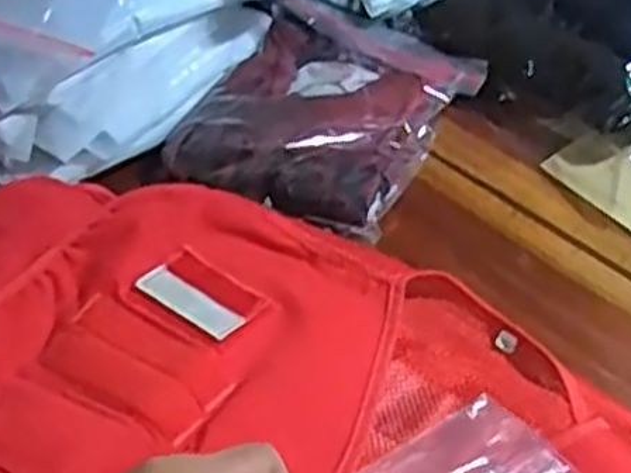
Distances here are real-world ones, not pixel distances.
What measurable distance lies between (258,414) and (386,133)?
274 millimetres

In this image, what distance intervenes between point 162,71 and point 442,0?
0.239 metres

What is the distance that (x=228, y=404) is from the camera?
526 millimetres

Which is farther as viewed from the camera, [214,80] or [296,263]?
[214,80]

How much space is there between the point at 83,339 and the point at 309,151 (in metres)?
0.221

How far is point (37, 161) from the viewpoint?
686 mm

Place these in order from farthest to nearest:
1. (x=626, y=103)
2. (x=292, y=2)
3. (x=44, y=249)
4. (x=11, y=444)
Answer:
(x=292, y=2) > (x=626, y=103) > (x=44, y=249) > (x=11, y=444)

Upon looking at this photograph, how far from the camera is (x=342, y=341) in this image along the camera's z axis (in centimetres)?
56.9

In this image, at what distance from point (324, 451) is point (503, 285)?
21.1cm

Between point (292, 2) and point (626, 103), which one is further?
point (292, 2)

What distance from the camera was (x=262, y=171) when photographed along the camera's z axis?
685 mm

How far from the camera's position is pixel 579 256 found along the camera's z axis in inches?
27.33

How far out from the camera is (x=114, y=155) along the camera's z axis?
2.260ft

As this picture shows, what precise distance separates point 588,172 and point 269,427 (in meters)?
0.354

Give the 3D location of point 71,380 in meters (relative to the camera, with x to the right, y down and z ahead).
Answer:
(-0.137, 0.081, 0.540)

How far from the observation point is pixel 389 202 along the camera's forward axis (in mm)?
705

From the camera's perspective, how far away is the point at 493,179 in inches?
28.92

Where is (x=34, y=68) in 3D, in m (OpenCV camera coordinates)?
(-0.192, -0.115, 0.656)

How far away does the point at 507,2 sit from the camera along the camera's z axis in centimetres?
76.5

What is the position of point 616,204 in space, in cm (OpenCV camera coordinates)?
(22.2, -2.3, 71.0)

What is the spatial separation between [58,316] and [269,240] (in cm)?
13.7

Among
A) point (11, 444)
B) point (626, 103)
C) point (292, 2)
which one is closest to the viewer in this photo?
point (11, 444)

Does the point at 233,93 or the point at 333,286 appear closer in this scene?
the point at 333,286
